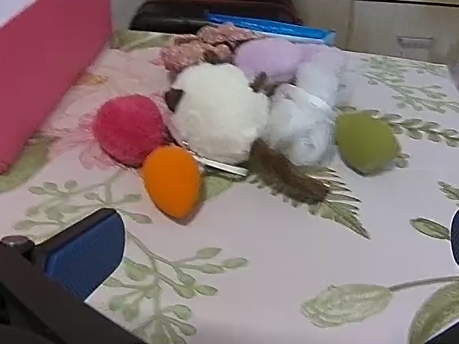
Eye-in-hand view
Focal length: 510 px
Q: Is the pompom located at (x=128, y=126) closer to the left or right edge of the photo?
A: left
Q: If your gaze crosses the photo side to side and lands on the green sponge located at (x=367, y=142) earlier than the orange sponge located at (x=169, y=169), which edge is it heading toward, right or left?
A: left
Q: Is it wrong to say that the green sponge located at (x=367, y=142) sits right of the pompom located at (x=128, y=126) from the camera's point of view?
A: no
